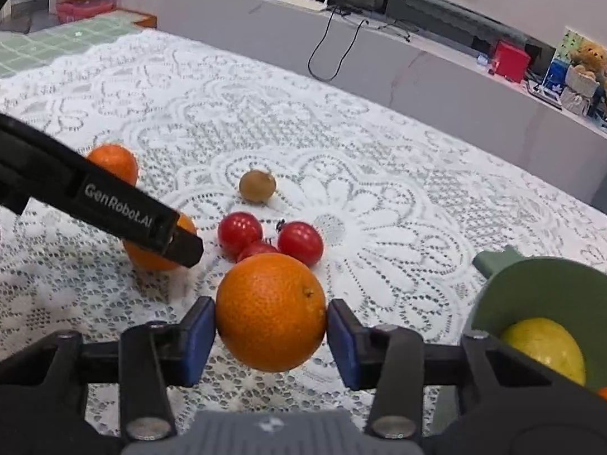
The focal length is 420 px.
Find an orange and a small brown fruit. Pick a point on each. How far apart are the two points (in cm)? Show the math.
Orange: at (271, 300), depth ≈ 13.5 cm
Small brown fruit: at (255, 186), depth ≈ 32.1 cm
Difference across the image ≈ 4.8 cm
Depth difference = 32.1 − 13.5 = 18.6 cm
Distance = √(difference across the image² + depth difference²) = √(4.8² + 18.6²) = 19.2 cm
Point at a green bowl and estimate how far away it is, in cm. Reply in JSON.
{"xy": [602, 322], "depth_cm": 19.9}
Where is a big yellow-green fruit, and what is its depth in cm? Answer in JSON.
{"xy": [544, 340], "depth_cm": 18.1}
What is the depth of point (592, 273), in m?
0.200
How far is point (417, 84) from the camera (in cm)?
145.6
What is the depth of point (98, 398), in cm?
18.3
